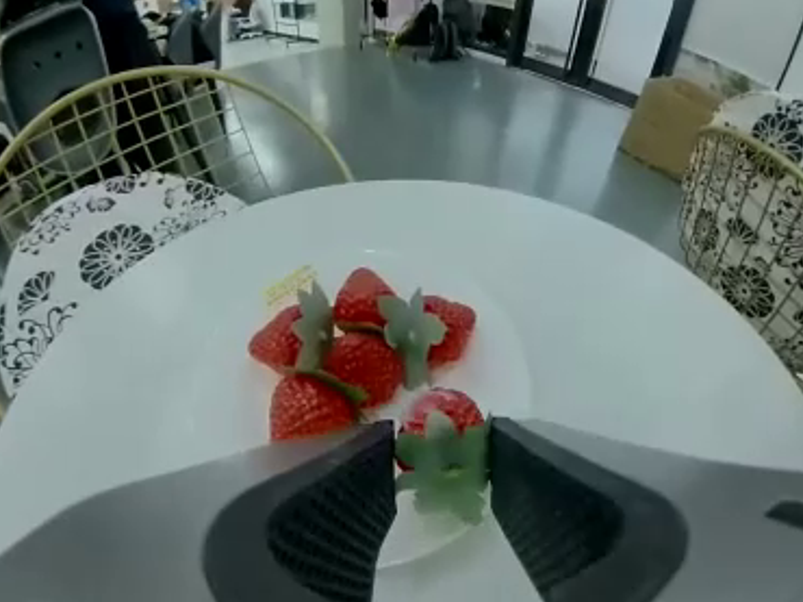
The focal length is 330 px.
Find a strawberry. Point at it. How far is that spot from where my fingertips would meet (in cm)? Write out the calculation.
Where the fingertips would meet: pixel (460, 415), depth ≈ 11.0 cm
Strawberry: pixel (459, 318), depth ≈ 14.9 cm
Forward = object depth - fingertip depth = 14.9 - 11.0 = 3.9 cm
Right of the fingertips ≈ 0.2 cm
Down from the fingertips ≈ -2.9 cm
Distance = √(forward² + right² + down²) = √(3.9² + 0.2² + (-2.9)²) = 4.9 cm
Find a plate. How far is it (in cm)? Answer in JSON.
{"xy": [231, 390], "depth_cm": 12.8}
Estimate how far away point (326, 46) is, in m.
3.87
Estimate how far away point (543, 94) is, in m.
2.79
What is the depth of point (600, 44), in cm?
271.7
